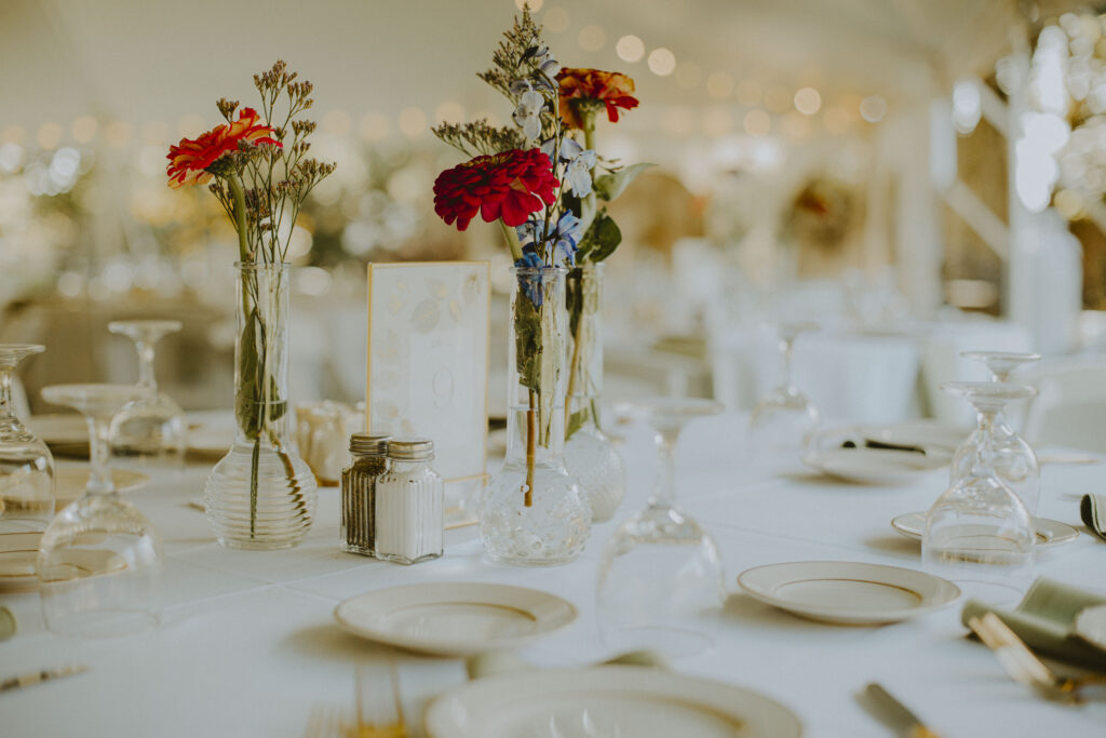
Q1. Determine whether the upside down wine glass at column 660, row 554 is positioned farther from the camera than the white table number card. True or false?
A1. false

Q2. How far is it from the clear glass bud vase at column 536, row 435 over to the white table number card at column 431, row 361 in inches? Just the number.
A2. 5.8

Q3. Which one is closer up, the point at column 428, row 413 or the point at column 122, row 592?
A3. point at column 122, row 592

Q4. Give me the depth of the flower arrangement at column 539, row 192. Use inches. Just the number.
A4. 42.0

